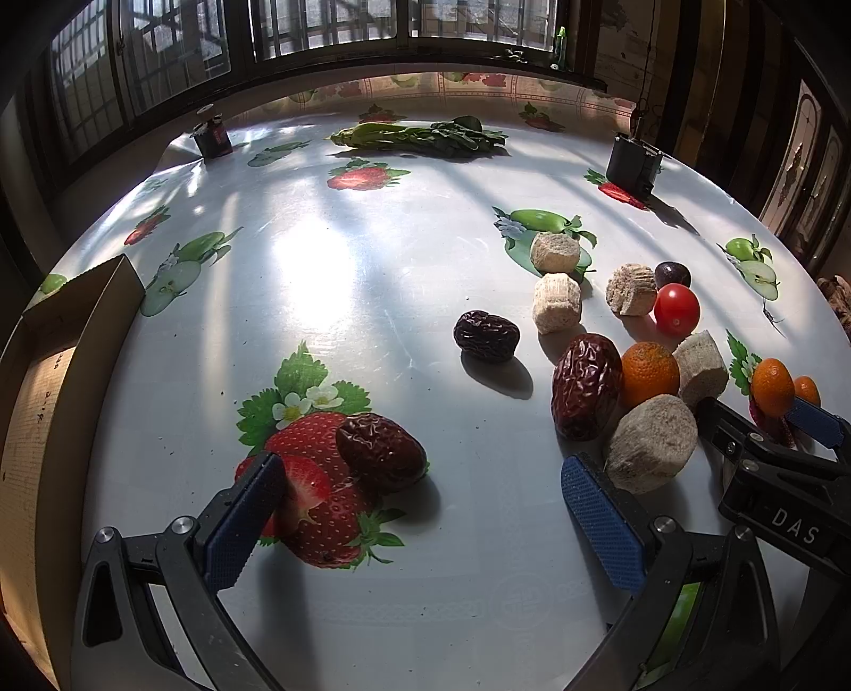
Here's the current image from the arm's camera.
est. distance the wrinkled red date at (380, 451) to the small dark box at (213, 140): 579 mm
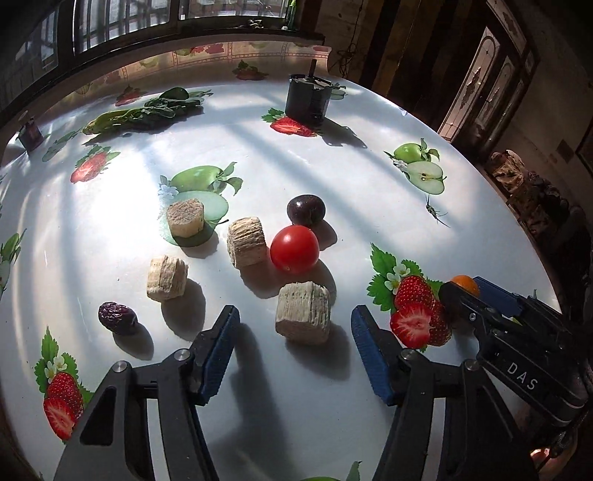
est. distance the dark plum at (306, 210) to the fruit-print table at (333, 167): 91 mm
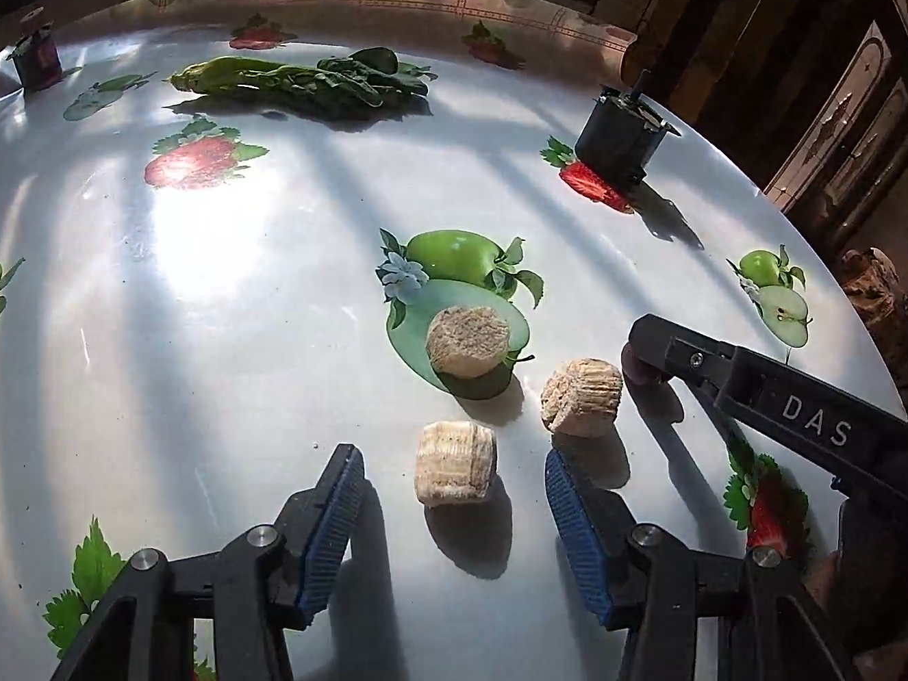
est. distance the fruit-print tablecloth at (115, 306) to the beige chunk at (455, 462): 144 mm
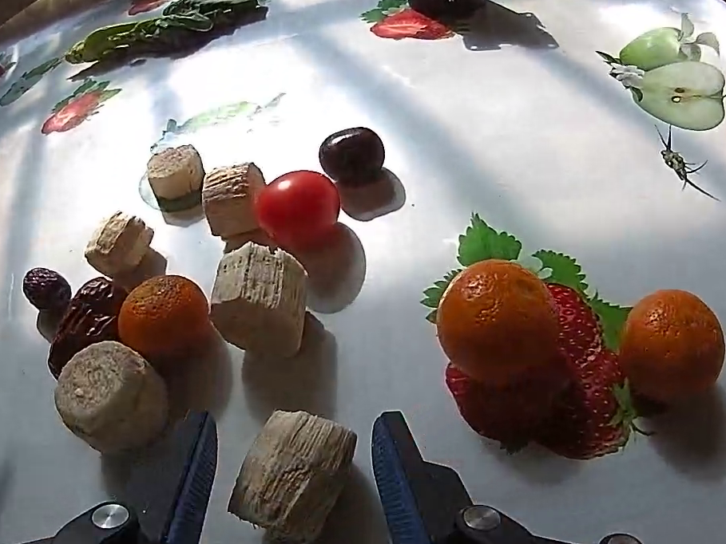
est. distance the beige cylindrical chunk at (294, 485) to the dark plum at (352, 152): 127 mm
